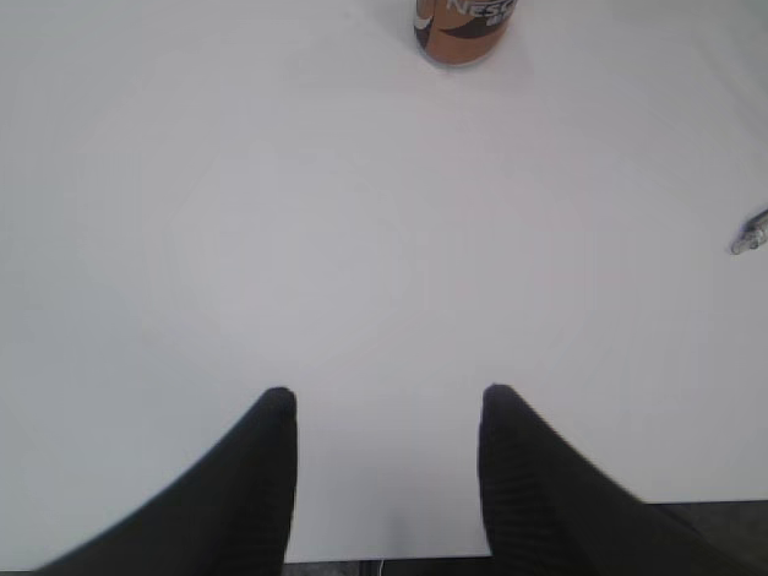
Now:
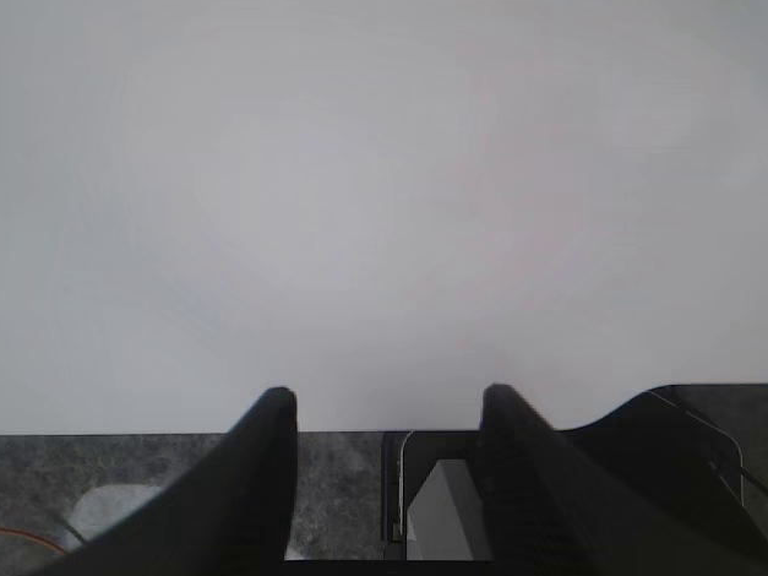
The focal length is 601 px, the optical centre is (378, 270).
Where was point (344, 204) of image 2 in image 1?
[318, 328]
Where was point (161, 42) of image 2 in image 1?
[148, 181]
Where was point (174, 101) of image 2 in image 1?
[158, 234]
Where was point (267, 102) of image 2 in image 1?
[246, 234]
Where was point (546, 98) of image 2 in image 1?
[504, 230]
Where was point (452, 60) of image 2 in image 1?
[417, 197]
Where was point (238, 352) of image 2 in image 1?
hidden
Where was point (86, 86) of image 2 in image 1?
[74, 221]
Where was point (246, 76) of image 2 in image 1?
[227, 211]
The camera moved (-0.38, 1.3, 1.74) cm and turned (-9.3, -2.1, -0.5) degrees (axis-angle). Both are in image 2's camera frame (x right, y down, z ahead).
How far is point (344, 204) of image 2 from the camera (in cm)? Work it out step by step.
Same point in image 1: (318, 328)
Lens distortion: small
Corrected for the turn = (318, 328) rotated by (9.3, 2.1, 0.5) degrees = (340, 230)
Shift in y = 230 − 204 = 26 px
Pixels from centre = 230 − 270 = -40 px
Depth = (focal length × move down − pixels from centre × move ahead) / shift = (601 × 1.3 − (-40) × 1.74) / 26 = (781.3 − (-69.6)) / 26 = 850.9 / 26 = 32.7 cm
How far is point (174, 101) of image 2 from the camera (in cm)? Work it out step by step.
Same point in image 1: (158, 234)
Lens distortion: small
Corrected for the turn = (158, 234) rotated by (9.3, 2.1, 0.5) degrees = (179, 133)
Shift in y = 133 − 101 = 32 px
Pixels from centre = 133 − 270 = -137 px
Depth = (focal length × move down − pixels from centre × move ahead) / shift = (601 × 1.3 − (-137) × 1.74) / 32 = (781.3 − (-238.38)) / 32 = 1019.68 / 32 = 31.9 cm
